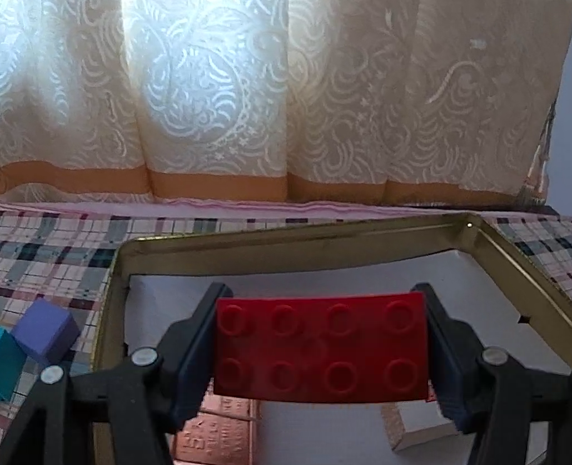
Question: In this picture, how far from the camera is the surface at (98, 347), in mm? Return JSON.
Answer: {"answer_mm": 139}

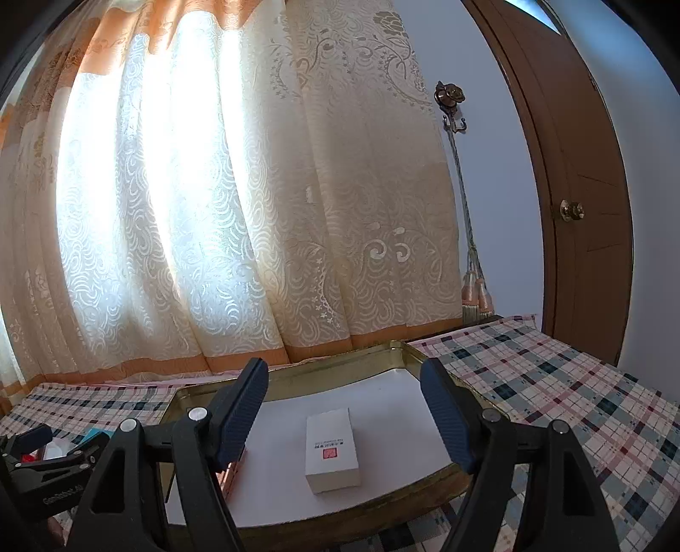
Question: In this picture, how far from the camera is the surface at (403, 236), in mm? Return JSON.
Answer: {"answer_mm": 379}

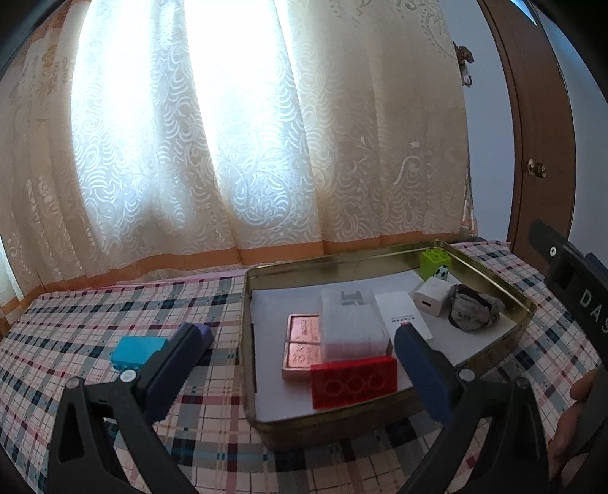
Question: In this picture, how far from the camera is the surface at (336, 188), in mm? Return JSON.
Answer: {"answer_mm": 351}

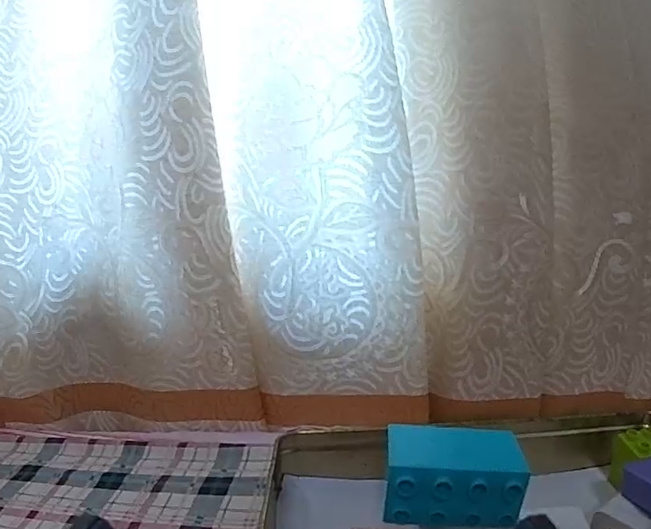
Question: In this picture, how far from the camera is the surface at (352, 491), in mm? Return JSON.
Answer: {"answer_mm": 269}

